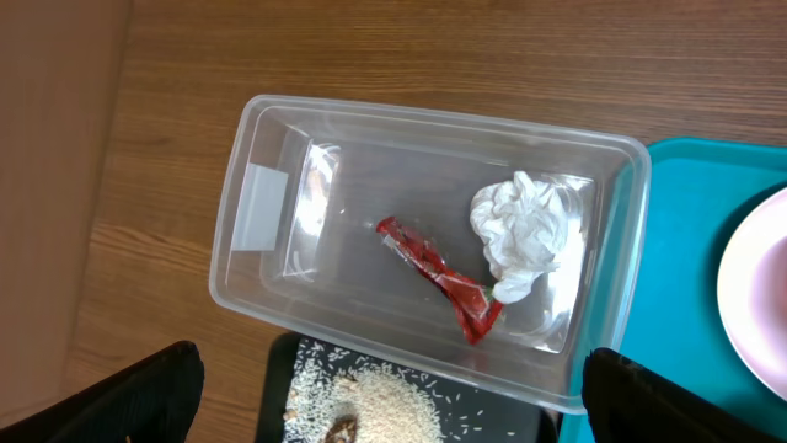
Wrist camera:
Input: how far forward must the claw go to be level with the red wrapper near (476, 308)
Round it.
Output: ~22 cm
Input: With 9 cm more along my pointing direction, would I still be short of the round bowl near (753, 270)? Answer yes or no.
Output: Yes
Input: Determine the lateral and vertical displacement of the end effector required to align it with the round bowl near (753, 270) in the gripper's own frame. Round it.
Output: Right 28 cm, down 9 cm
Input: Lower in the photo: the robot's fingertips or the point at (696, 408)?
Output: The point at (696, 408)
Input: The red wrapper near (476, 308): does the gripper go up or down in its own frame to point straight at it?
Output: Down
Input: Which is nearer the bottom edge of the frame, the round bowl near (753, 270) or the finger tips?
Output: The finger tips
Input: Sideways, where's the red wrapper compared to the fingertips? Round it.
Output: Right 7 cm
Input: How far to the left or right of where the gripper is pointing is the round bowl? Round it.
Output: Right 28 cm
